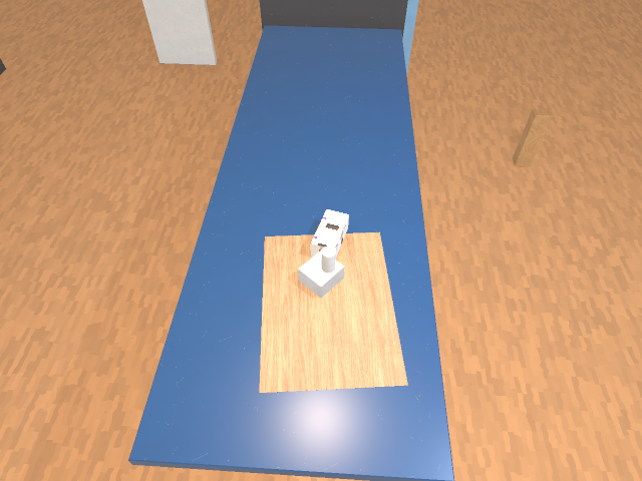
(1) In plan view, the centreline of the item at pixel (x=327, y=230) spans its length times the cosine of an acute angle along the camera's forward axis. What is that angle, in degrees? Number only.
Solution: 19
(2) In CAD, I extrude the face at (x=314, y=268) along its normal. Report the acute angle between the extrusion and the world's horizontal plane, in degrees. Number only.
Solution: 90
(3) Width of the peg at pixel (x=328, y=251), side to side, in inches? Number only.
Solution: 1.2
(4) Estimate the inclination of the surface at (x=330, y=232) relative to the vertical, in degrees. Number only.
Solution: 90
